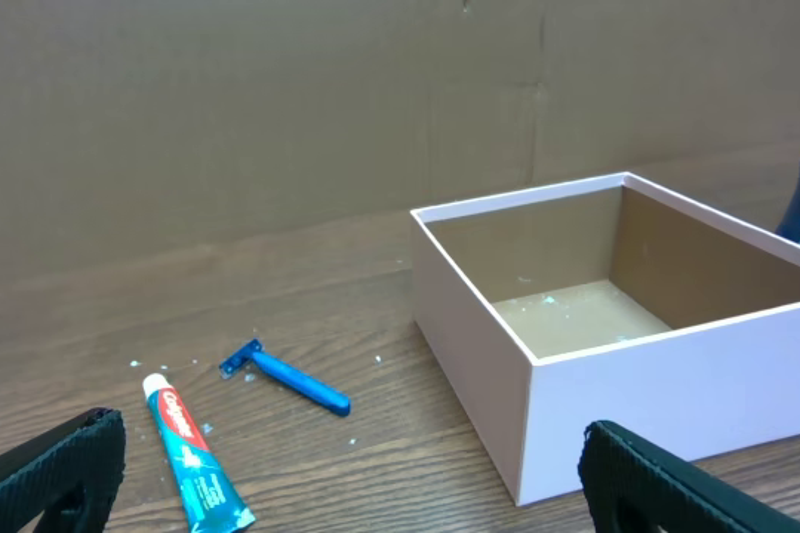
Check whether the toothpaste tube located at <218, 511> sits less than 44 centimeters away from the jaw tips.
yes
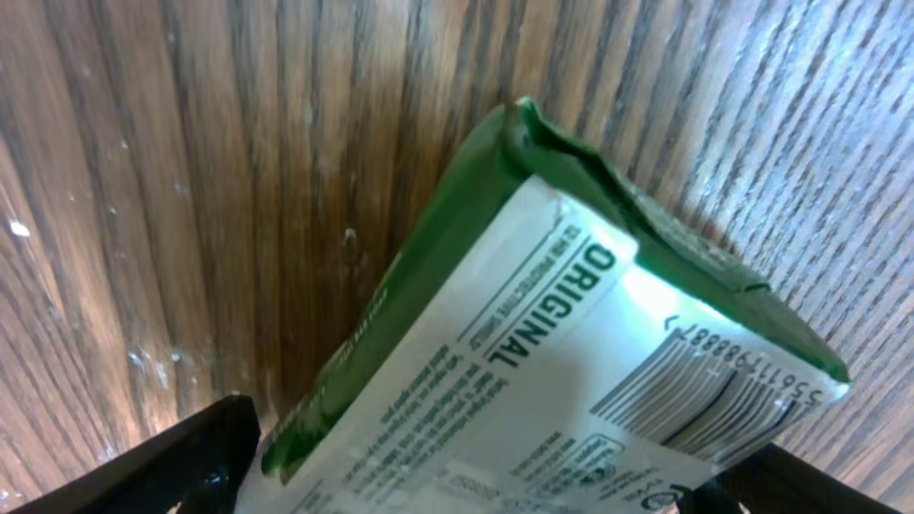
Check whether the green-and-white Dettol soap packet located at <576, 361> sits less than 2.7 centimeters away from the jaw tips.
no
